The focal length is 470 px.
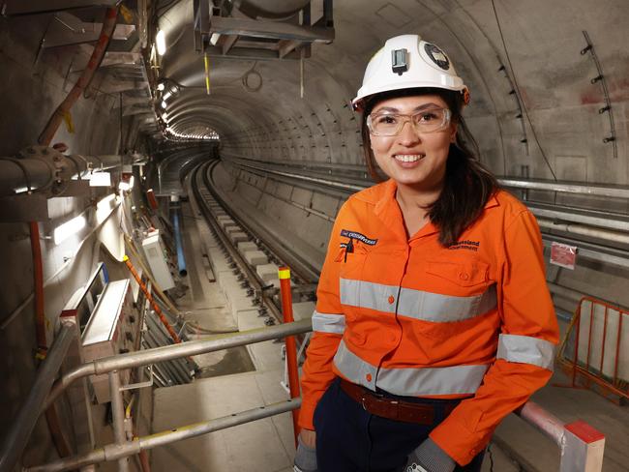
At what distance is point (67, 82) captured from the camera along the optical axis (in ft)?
13.0

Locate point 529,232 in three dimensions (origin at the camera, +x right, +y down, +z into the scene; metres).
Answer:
(0.73, -0.01, 1.57)

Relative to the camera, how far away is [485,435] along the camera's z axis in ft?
5.17

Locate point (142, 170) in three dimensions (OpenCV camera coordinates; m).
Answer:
(-6.51, -2.47, 17.64)

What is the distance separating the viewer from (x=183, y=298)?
11.5m

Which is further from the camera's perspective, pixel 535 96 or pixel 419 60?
pixel 535 96

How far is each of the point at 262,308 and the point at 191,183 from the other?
24576 mm

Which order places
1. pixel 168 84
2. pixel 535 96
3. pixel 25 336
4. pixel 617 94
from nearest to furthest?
1. pixel 25 336
2. pixel 617 94
3. pixel 535 96
4. pixel 168 84

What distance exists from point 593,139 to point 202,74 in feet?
28.7

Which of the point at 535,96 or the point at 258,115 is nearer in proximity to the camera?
the point at 535,96

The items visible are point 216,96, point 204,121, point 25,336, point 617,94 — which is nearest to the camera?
point 25,336

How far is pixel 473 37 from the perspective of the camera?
18.5 feet

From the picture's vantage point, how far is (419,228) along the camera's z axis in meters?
1.91

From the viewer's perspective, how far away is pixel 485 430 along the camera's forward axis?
1.56 metres

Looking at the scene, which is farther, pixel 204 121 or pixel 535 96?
pixel 204 121

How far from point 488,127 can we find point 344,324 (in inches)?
209

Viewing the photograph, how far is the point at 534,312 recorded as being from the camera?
153cm

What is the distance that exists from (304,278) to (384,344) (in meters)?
8.63

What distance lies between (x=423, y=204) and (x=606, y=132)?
399 centimetres

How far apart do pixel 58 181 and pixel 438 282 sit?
215cm

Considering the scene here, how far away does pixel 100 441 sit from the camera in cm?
346

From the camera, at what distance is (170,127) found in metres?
23.9

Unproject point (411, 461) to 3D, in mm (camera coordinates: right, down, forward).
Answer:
(343, 796, 1641)
